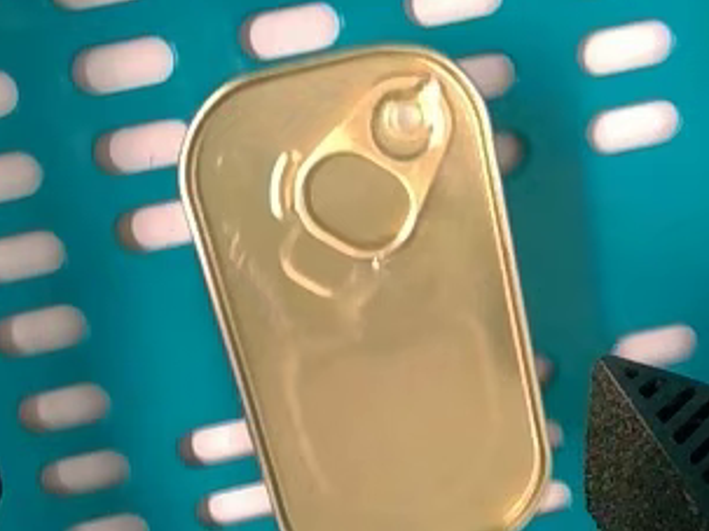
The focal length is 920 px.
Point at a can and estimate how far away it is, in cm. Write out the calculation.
Position in the image: (375, 323)
Edge pixels: (225, 349), (516, 269)
Apparent size = sqrt((516 - 225)^2 + (349 - 269)^2) = 302 px
Real size ≈ 5.5 cm
Distance = focal length * real size / apparent size = 920 * 5.5 / 302 = 16.8 cm
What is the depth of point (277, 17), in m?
0.194
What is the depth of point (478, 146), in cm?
15.8
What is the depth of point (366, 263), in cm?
16.3
